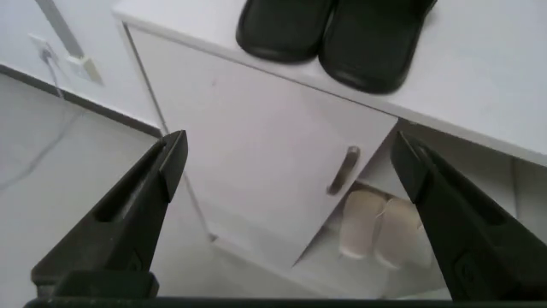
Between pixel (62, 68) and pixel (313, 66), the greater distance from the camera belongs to pixel (62, 68).
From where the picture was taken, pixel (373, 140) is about 0.273 m away.
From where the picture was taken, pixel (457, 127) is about 0.228 m away.
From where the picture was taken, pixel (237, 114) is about 0.317 m away.
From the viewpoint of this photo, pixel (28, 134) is 1.120 m away.
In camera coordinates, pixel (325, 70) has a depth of 0.240 m.
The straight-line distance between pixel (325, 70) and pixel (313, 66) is 0.012 m.
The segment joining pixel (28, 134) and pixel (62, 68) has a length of 0.338 m.
